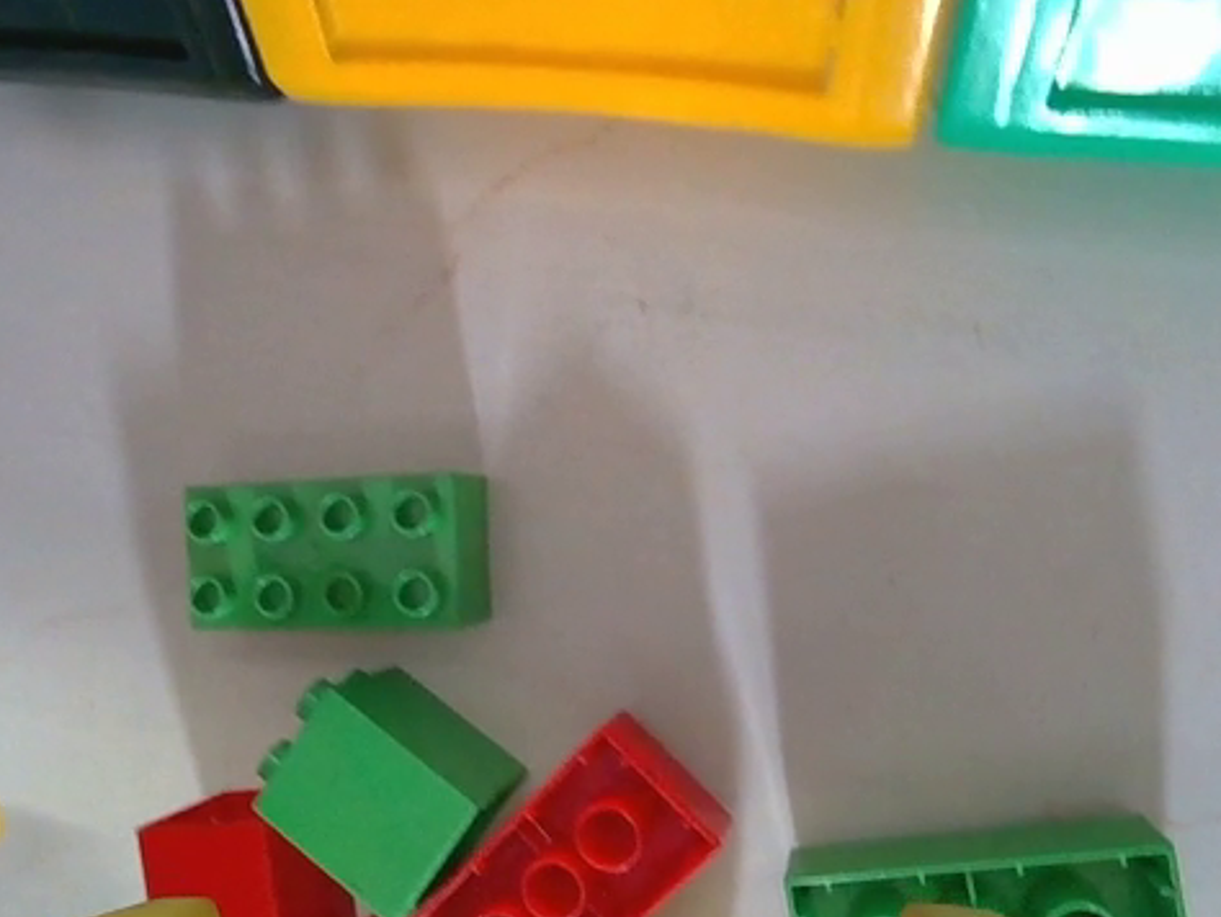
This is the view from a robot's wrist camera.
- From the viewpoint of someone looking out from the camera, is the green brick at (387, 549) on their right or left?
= left
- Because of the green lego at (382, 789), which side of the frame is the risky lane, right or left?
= left
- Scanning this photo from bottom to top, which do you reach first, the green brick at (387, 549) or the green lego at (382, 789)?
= the green lego
